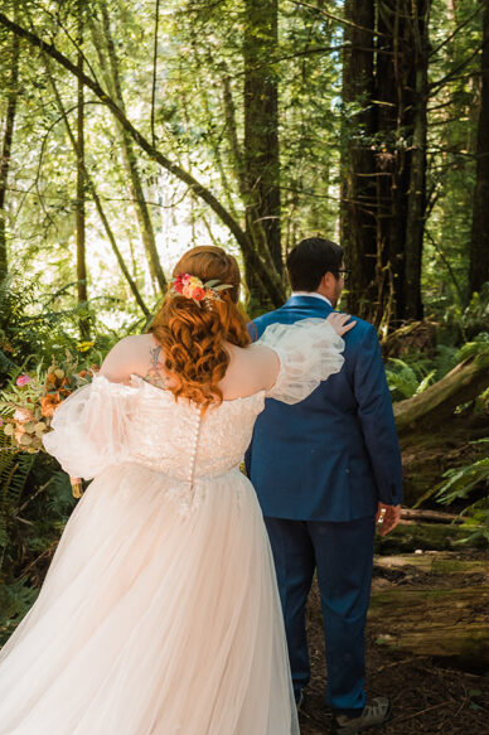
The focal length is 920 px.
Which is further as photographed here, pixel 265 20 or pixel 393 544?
pixel 265 20

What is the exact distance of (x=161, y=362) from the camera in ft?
10.7

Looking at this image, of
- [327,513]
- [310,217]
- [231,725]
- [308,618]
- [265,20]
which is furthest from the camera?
[310,217]

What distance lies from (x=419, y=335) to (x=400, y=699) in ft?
17.0

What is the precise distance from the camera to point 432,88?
9398 mm

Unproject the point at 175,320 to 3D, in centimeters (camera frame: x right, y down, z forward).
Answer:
(-24, -16, 318)

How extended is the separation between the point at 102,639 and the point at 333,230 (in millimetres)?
14942

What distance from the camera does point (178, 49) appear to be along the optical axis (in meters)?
11.5

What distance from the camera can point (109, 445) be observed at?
331 centimetres

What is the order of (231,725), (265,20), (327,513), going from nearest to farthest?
(231,725), (327,513), (265,20)

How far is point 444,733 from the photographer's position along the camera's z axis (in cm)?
433

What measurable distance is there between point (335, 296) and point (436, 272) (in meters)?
10.2

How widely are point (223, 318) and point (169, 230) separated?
40.8ft

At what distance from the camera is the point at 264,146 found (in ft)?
32.7

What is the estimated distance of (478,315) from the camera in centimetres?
932

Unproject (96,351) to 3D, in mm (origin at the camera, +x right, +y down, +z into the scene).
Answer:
(-1577, -173, 9719)

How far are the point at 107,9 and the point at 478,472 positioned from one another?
8.76 metres

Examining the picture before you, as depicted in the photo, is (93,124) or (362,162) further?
(93,124)

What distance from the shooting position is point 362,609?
429 centimetres

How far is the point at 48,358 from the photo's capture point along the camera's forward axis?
23.1 ft

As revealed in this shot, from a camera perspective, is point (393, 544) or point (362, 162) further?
point (362, 162)

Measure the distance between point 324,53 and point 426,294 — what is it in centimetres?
601

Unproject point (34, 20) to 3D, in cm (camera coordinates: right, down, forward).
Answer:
(-230, -380, 1006)
